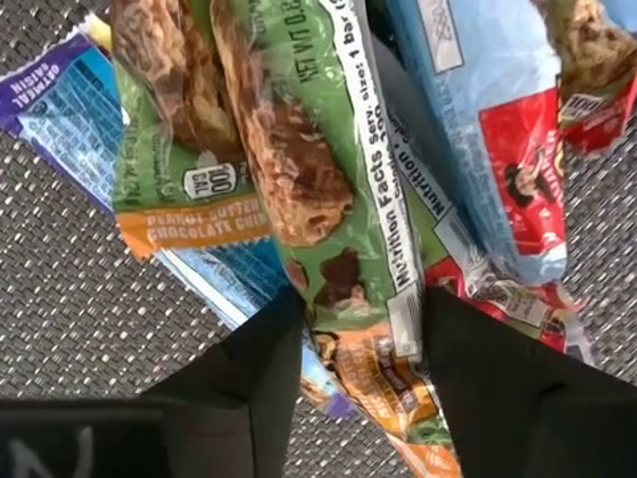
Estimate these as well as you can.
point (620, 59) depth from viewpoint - 3.4 inches
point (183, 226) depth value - 3.7 inches
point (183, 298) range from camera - 5.2 inches
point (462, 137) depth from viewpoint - 3.3 inches
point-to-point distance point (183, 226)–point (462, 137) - 2.4 inches
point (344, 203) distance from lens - 3.2 inches
